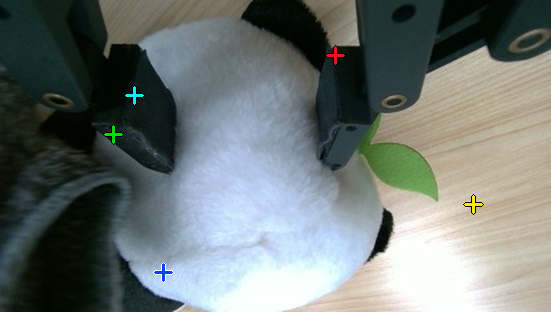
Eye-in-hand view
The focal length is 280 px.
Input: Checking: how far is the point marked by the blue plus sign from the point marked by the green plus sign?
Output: 55 millimeters
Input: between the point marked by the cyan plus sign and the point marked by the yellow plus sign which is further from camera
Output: the point marked by the yellow plus sign
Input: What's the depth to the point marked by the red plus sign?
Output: 77 millimeters
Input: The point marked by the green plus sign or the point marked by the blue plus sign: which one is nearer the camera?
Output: the point marked by the green plus sign
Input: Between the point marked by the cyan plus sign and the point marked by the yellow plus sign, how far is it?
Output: 205 millimeters
